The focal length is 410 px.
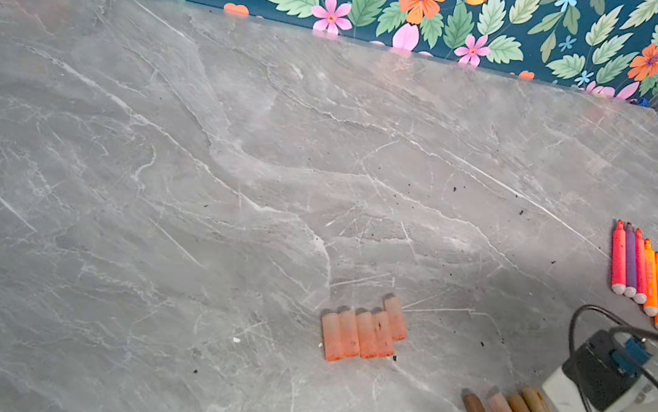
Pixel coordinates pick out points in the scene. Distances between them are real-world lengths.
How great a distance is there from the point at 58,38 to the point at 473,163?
484 mm

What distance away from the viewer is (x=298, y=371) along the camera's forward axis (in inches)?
13.56

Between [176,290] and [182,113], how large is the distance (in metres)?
0.185

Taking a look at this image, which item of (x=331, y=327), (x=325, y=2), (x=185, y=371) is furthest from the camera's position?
(x=325, y=2)

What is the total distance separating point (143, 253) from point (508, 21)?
0.598 metres

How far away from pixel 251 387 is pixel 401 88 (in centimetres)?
41.0

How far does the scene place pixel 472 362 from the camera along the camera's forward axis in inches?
14.99

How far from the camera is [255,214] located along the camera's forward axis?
413 mm

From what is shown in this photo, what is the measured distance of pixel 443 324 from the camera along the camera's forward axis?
396 mm

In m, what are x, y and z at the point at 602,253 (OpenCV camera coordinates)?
(0.369, 0.060, 0.504)

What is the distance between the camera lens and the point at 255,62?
524 mm

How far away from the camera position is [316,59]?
556mm

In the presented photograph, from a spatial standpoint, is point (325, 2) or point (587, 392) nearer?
point (587, 392)

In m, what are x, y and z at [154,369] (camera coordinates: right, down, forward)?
(-0.125, 0.113, 0.325)

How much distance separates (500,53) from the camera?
0.668 m

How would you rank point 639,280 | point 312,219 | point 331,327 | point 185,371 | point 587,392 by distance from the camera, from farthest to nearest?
point 639,280 → point 312,219 → point 331,327 → point 185,371 → point 587,392

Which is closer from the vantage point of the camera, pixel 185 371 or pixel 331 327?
pixel 185 371

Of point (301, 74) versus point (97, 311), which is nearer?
point (97, 311)

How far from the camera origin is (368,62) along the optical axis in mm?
586

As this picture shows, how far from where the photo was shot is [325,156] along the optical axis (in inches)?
18.68

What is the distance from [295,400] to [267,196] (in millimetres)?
183

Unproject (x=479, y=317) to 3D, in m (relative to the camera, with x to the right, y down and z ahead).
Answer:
(0.157, 0.109, 0.410)

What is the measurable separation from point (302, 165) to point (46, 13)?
306 mm
